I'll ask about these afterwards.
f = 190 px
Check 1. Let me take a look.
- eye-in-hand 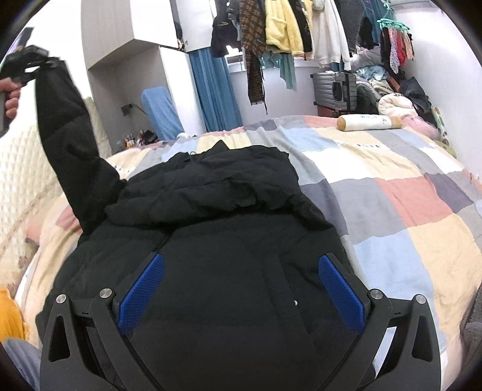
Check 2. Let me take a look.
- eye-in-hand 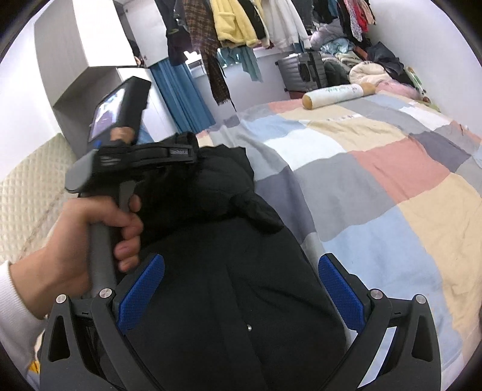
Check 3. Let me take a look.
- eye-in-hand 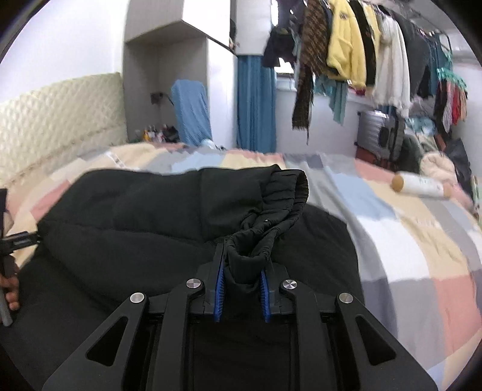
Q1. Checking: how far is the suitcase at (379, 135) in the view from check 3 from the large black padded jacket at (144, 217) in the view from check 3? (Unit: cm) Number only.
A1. 181.5

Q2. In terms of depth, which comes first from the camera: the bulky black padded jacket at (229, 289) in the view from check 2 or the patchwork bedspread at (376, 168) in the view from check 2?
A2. bulky black padded jacket

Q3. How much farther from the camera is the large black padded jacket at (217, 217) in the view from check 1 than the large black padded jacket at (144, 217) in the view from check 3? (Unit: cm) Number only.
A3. 16.6

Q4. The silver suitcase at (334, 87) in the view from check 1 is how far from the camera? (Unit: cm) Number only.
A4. 136.0

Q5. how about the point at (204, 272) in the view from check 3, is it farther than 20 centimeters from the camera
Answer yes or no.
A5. No

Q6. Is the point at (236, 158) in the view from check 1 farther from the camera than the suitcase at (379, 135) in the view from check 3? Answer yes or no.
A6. No

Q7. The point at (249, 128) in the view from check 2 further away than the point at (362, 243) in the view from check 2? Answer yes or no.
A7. Yes

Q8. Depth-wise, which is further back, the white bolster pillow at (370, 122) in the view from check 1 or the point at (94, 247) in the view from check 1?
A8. white bolster pillow at (370, 122) in the view from check 1

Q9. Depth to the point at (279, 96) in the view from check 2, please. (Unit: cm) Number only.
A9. 199.8

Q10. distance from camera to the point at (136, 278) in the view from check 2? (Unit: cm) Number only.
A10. 8.0

